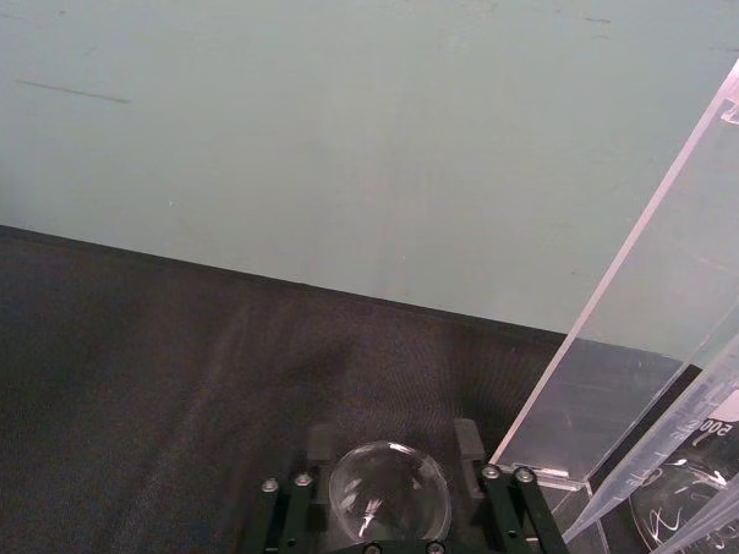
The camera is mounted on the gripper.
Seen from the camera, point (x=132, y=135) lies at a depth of 54.7 centimetres.
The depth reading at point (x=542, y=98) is 47.7 centimetres.
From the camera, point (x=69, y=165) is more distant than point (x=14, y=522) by 40.5 centimetres.
